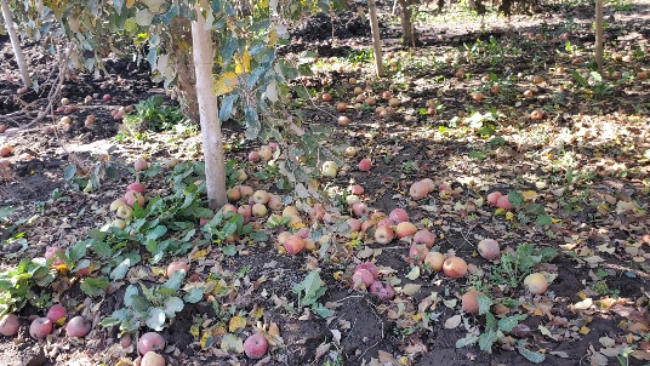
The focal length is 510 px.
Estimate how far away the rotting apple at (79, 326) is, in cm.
255.3
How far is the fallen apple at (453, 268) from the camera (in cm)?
270.1
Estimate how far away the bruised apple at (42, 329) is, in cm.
258.2
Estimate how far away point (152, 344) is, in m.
2.37
